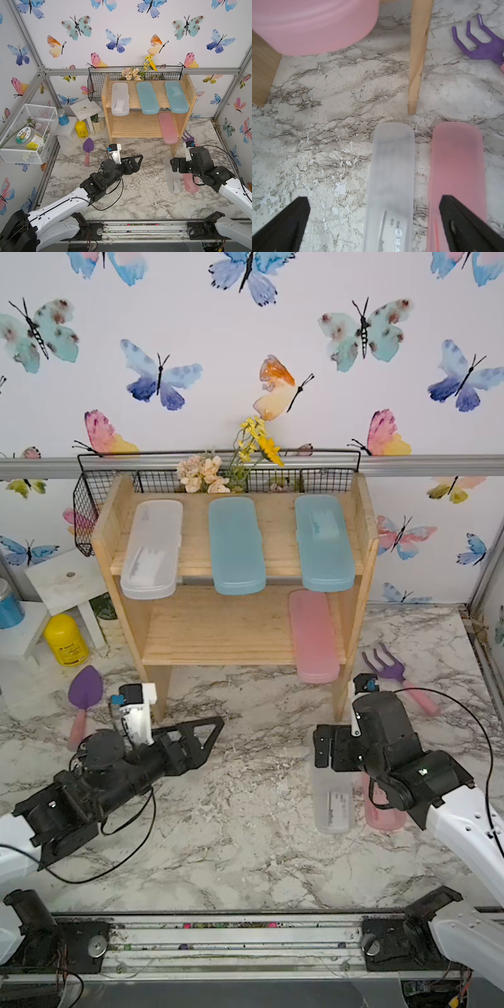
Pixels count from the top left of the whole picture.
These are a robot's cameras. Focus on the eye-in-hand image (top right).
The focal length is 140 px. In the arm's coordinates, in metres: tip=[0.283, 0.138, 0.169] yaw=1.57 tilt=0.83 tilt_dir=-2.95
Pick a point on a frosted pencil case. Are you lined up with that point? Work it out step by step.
Frosted pencil case: at (390, 174)
Where the gripper would land if it went straight down: (390, 189)
Offset right in the picture ~ 0.002 m
Offset up in the picture ~ 0.024 m
Picture right, in the arm's axes = (cos(yaw), sin(yaw)) = (cos(1.57), sin(1.57)) = (0.001, 1.000)
Picture up, in the arm's axes = (-sin(yaw), cos(yaw)) = (-1.000, 0.001)
Move = offset right * picture right + offset up * picture up = 0.002 * (0.001, 1.000) + 0.024 * (-1.000, 0.001) = (-0.024, 0.002) m
New position = tip + move = (0.283, 0.138) + (-0.024, 0.002) = (0.259, 0.140) m
Length of the move = sqrt((-0.024)**2 + 0.002**2) = 0.024 m
Lined up (within 0.02 m)? 0.024 >= 0.02, so no
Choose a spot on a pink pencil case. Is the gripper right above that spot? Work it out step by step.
Pink pencil case: at (457, 157)
Where the gripper would land if it went straight down: (390, 189)
Offset right in the picture ~ 0.114 m
Offset up in the picture ~ 0.049 m
Picture right, in the arm's axes = (cos(yaw), sin(yaw)) = (cos(1.57), sin(1.57)) = (0.001, 1.000)
Picture up, in the arm's axes = (-sin(yaw), cos(yaw)) = (-1.000, 0.001)
Move = offset right * picture right + offset up * picture up = 0.114 * (0.001, 1.000) + 0.049 * (-1.000, 0.001) = (-0.049, 0.114) m
New position = tip + move = (0.283, 0.138) + (-0.049, 0.114) = (0.234, 0.252) m
Length of the move = sqrt((-0.049)**2 + 0.114**2) = 0.124 m
Lined up (within 0.02 m)? 0.124 >= 0.02, so no
